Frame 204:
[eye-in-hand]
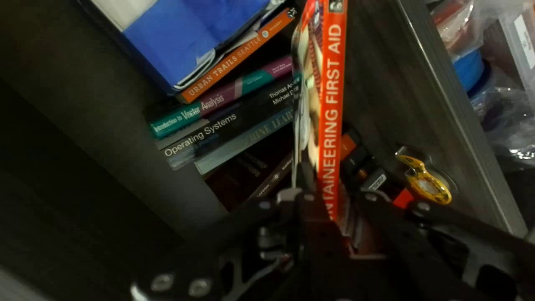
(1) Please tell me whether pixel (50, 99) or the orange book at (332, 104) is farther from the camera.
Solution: Pixel (50, 99)
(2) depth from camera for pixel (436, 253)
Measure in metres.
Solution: Around 0.089m
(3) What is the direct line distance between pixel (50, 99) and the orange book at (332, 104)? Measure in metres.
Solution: Around 0.483m
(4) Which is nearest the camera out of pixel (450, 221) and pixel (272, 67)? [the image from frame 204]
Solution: Pixel (450, 221)
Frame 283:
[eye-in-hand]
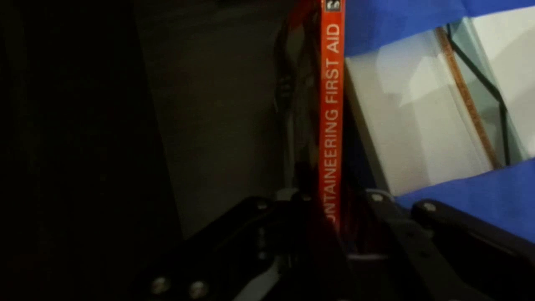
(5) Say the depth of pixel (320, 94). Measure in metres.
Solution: Around 0.138m
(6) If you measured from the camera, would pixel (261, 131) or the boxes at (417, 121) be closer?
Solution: The boxes at (417, 121)
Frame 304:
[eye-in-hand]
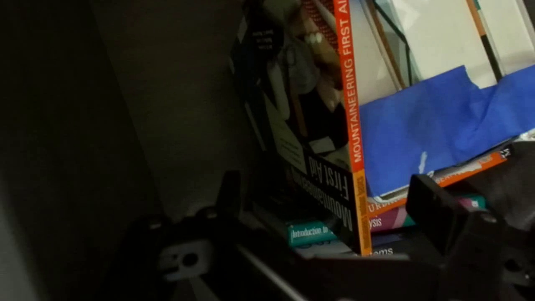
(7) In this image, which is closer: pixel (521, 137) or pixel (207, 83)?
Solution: Pixel (521, 137)
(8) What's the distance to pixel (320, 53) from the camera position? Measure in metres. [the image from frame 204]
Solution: Around 0.133m
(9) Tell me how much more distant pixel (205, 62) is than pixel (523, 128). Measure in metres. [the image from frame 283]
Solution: Around 0.247m
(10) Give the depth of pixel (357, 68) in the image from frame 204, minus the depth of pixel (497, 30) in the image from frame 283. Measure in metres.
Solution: 0.218m
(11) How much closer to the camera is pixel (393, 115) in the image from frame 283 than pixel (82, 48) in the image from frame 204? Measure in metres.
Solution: 0.306m
